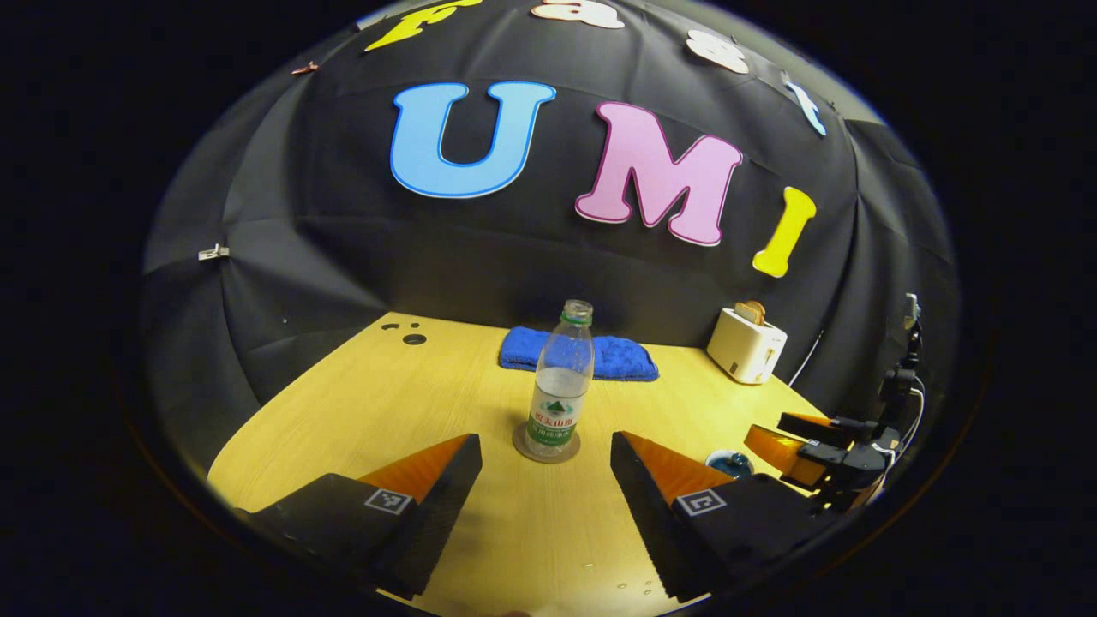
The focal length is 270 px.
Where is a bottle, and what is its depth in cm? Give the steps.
Location: (566, 365)
Endpoints: (536, 372), (588, 386)
Span in the image = √((588 − 536)² + (386 − 372)²) = 54 px
Real span ≈ 5.7 cm
Distance from the camera = focal length × real span ÷ span in the image = 270 × 5.7 ÷ 54 = 28.5 cm
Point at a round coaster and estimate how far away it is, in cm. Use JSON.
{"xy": [519, 431], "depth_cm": 35.5}
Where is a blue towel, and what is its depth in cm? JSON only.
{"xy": [622, 361], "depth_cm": 55.2}
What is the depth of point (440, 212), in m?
0.52
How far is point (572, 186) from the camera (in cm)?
49.9
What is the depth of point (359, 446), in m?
0.25
